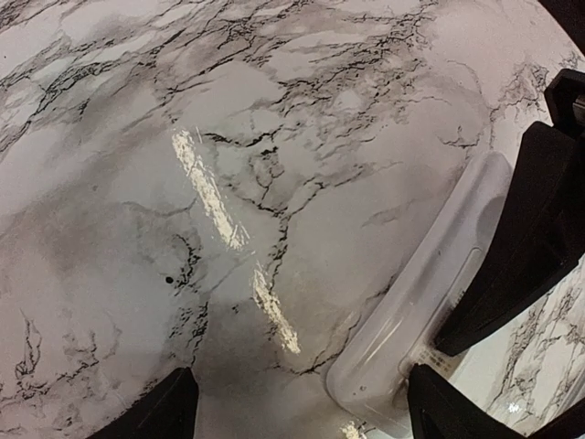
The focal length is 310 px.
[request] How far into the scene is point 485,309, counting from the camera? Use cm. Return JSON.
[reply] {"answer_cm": 9.0}
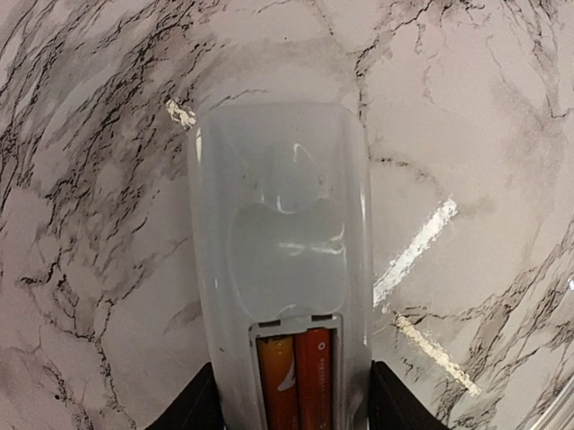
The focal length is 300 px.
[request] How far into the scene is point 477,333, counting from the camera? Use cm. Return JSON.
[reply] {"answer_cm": 10.1}
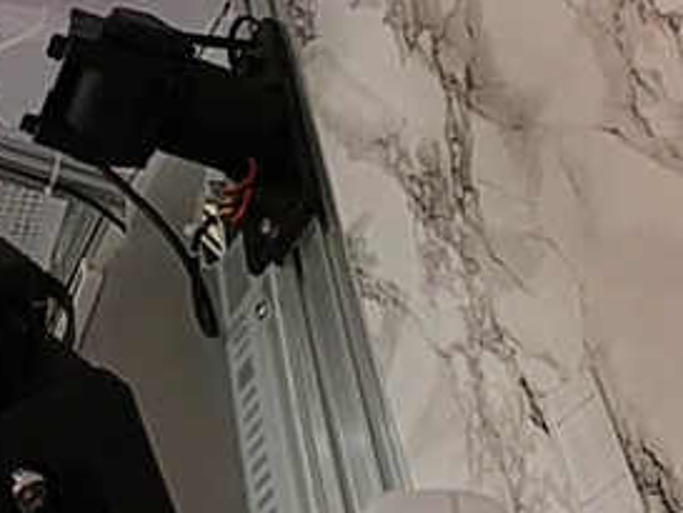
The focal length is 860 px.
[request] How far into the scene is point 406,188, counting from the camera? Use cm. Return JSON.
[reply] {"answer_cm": 39.6}
